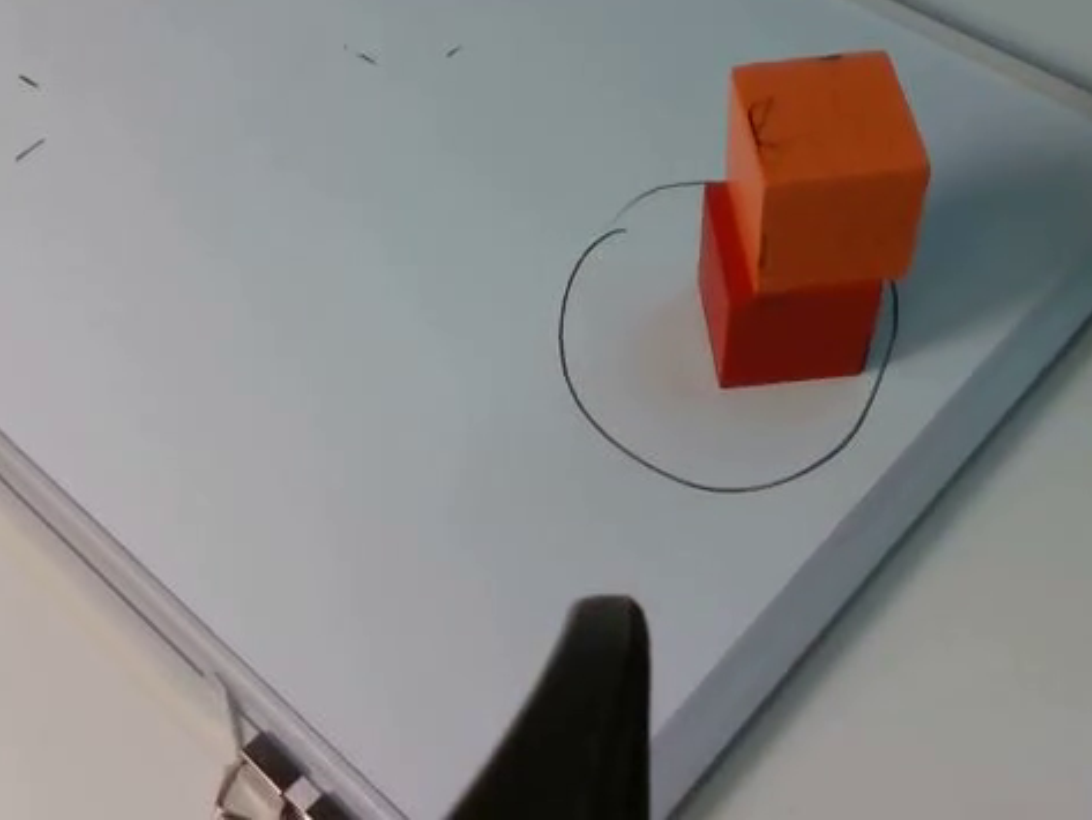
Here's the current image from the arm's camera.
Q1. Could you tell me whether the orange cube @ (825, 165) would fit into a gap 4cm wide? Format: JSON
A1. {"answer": false}

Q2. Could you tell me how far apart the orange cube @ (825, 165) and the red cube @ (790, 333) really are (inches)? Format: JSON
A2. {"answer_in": 2.9}

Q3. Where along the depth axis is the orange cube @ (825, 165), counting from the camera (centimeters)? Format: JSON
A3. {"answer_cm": 41.3}

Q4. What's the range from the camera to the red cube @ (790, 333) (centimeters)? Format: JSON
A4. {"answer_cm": 46.5}

